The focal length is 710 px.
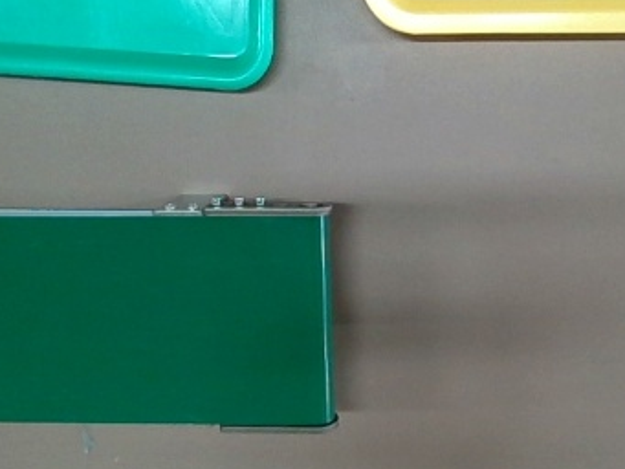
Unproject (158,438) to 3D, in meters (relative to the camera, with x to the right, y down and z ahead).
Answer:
(-0.124, 0.168, 0.597)

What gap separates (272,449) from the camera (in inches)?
23.00

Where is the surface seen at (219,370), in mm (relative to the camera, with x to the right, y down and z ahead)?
(-63, 94, 499)

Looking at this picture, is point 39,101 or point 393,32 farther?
point 39,101

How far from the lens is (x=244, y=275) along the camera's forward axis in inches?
18.99

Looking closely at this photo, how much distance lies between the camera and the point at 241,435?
0.59m

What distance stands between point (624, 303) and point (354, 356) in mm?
212

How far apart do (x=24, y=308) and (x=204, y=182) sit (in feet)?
0.49

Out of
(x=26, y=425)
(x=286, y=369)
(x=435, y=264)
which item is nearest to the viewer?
(x=286, y=369)

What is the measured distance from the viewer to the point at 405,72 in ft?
1.65

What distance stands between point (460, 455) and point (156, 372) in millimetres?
248

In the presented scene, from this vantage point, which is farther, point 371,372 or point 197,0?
point 371,372

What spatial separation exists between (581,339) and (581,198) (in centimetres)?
11.1

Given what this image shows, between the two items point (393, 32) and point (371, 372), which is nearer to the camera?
point (393, 32)

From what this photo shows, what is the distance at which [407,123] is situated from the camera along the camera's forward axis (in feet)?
1.67

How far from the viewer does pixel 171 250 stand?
1.588ft

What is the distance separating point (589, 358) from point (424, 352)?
129mm

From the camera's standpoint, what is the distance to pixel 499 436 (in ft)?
1.81

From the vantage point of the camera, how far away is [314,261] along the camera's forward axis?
0.47 meters

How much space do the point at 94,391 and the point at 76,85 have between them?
0.22 metres

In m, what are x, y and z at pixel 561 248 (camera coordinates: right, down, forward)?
(0.186, 0.010, 0.511)

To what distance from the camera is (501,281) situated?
0.52 m

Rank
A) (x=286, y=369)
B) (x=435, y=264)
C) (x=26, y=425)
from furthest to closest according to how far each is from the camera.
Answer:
(x=26, y=425)
(x=435, y=264)
(x=286, y=369)
